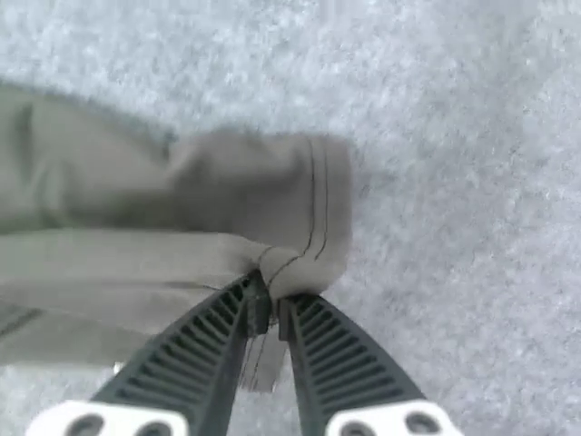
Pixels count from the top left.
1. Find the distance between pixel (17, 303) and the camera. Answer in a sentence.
Pixel (17, 303) sits 7.2 inches from the camera.
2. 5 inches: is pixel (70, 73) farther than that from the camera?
yes
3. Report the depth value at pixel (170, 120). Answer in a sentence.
In this image, the depth of pixel (170, 120) is roughly 8.2 inches.
